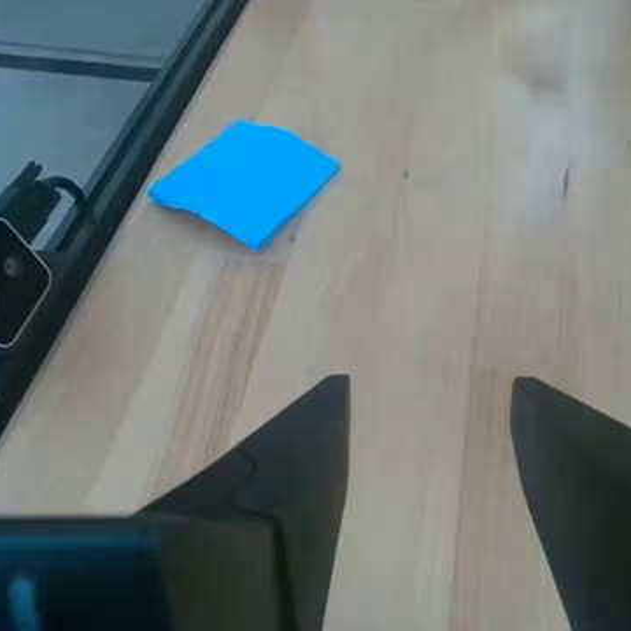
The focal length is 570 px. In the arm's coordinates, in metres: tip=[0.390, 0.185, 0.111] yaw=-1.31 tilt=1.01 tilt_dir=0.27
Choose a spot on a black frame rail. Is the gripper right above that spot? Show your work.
Black frame rail: at (88, 228)
Going straight down, the gripper lands at: (423, 563)
Offset right in the image ≈ -0.164 m
Offset up in the image ≈ 0.156 m
Image right, in the arm's axes = (cos(yaw), sin(yaw)) = (cos(-1.31), sin(-1.31)) = (0.258, -0.966)
Image up, in the arm's axes = (-sin(yaw), cos(yaw)) = (0.966, 0.258)
Move = offset right × image right + offset up × image up = -0.164 × (0.258, -0.966) + 0.156 × (0.966, 0.258) = (0.108, 0.199) m
Goal = tip + move = (0.390, 0.185) + (0.108, 0.199) = (0.498, 0.384) m
Distance to move = √(0.108² + 0.199²) = 0.226 m
Lined up (within 0.02 m)? 0.226 ≥ 0.02, so no
